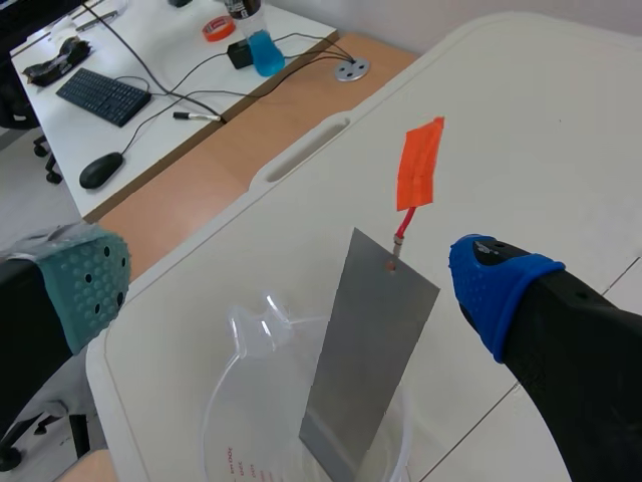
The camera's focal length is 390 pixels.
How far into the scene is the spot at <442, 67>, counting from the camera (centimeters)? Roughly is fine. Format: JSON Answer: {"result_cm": 40}
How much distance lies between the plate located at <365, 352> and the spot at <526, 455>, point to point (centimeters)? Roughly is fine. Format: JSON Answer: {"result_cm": 12}
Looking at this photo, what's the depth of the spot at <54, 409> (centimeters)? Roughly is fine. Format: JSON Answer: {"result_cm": 90}
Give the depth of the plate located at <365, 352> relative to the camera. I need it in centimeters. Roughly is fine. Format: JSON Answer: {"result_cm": 17}
